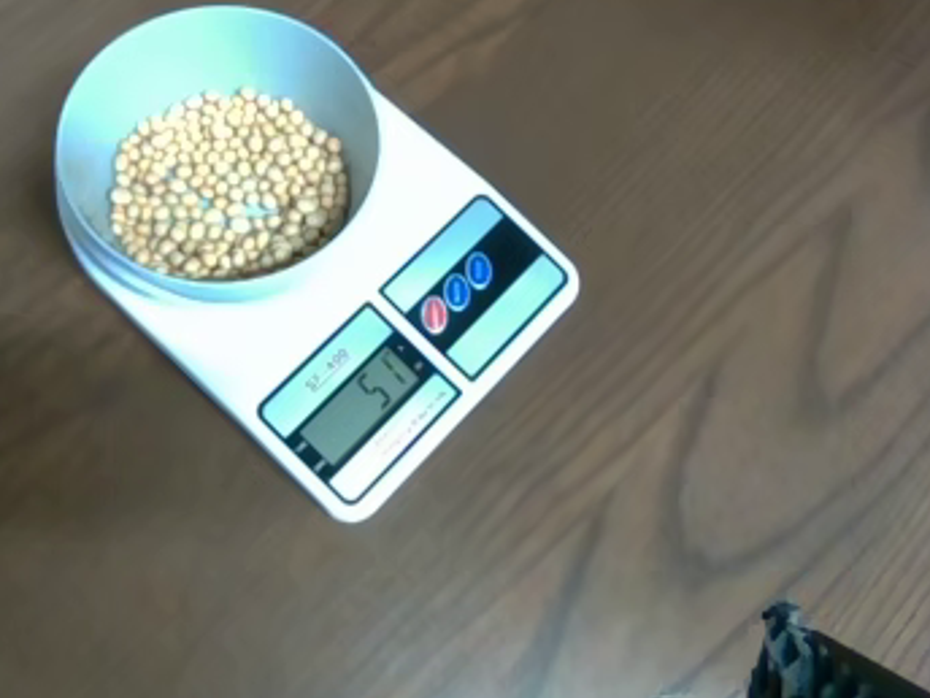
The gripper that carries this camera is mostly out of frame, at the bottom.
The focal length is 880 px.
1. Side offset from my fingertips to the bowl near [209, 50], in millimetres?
left: 54 millimetres
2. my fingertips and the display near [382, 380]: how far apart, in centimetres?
approx. 27.0 centimetres
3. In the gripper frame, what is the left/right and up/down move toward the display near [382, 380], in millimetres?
right: 17 millimetres / down: 93 millimetres
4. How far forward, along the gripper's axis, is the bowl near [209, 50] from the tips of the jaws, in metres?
approx. 0.310 metres
